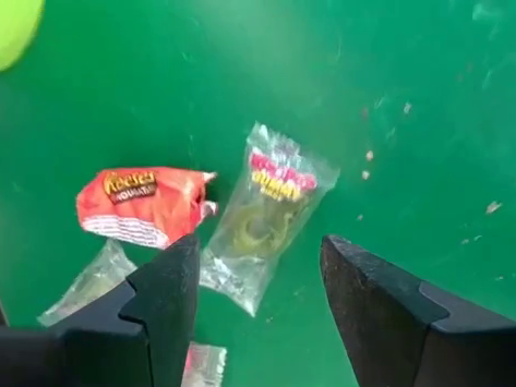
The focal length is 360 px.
Which way in the image should the packet near (287, 180) be dragged so it ends up nearer the orange-wrapped candy near (142, 206), right or left?
Answer:
Left.
If the robot kept only the left half of the image, would the orange-wrapped candy near (142, 206) still be visible?
Answer:
Yes.
